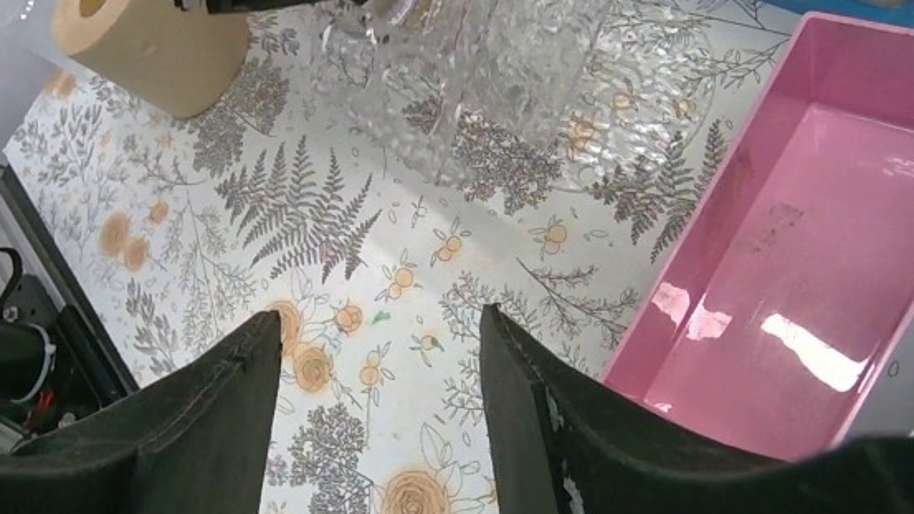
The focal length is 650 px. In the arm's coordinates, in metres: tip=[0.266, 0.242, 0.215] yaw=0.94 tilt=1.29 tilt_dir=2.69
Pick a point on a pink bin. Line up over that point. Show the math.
Pink bin: at (782, 235)
Where the gripper would land: (603, 413)
Offset right in the image: about 0.088 m
Offset up in the image: about 0.071 m
Image right, in the arm's axes = (cos(yaw), sin(yaw)) = (cos(0.94), sin(0.94)) = (0.590, 0.808)
Image up, in the arm's axes = (-sin(yaw), cos(yaw)) = (-0.808, 0.590)
Move = offset right * image right + offset up * image up = 0.088 * (0.590, 0.808) + 0.071 * (-0.808, 0.590) = (-0.005, 0.113) m
New position = tip + move = (0.266, 0.242) + (-0.005, 0.113) = (0.261, 0.355) m
Length of the move = sqrt((-0.005)^2 + 0.113^2) = 0.113 m
Lined up before the move (within 0.02 m)? 0.113 >= 0.02, so no
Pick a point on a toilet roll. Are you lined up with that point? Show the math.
Toilet roll: at (138, 20)
Where the gripper would land: (603, 413)
Offset right in the image: about -0.262 m
Offset up in the image: about 0.272 m
Image right, in the arm's axes = (cos(yaw), sin(yaw)) = (cos(0.94), sin(0.94)) = (0.590, 0.808)
Image up, in the arm's axes = (-sin(yaw), cos(yaw)) = (-0.808, 0.590)
Move = offset right * image right + offset up * image up = -0.262 * (0.590, 0.808) + 0.272 * (-0.808, 0.590) = (-0.374, -0.051) m
New position = tip + move = (0.266, 0.242) + (-0.374, -0.051) = (-0.108, 0.191) m
Length of the move = sqrt((-0.374)^2 + (-0.051)^2) = 0.377 m
Lined up (within 0.02 m)? 0.377 >= 0.02, so no
